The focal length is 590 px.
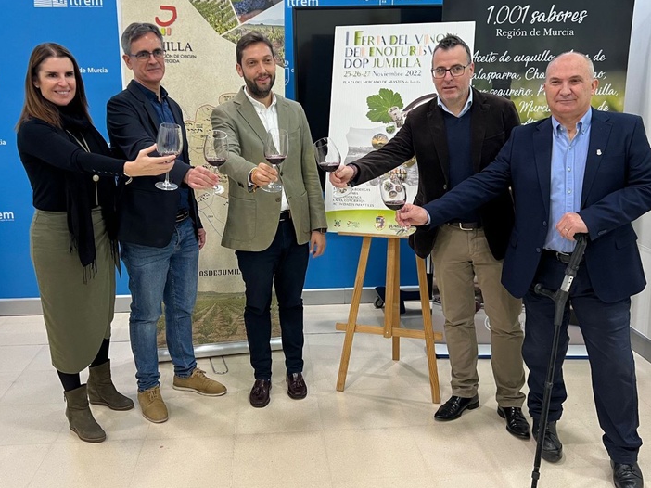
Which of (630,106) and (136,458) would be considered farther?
(630,106)

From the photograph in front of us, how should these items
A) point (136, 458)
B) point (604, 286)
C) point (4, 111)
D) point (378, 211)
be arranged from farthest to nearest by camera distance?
point (4, 111) > point (378, 211) > point (136, 458) > point (604, 286)

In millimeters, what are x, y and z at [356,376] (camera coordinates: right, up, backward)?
(190, -806, -3620)

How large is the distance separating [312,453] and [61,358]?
4.17 ft

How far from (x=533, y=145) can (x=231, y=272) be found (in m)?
2.14

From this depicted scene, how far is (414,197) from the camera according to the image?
343 centimetres

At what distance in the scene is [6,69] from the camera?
4397 millimetres

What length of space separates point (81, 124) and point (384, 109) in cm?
165

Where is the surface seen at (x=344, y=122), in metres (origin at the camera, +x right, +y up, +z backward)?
(0.11, 0.71, -3.49)

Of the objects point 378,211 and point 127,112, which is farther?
point 378,211

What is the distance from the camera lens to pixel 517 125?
9.13 ft

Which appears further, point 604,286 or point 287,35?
point 287,35

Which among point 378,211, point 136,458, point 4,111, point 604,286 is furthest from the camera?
point 4,111

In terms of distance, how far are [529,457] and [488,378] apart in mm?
852

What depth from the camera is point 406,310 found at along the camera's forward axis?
485cm

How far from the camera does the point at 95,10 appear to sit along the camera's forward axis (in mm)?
4354

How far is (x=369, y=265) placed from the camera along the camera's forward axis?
16.4 ft

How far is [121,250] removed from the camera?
9.70ft

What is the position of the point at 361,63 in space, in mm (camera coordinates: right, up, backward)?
(208, 1051, -3461)

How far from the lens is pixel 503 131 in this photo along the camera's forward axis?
9.08ft

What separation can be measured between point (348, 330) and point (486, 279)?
0.95 m

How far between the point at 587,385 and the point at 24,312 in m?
4.18

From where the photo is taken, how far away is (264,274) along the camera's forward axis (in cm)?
310
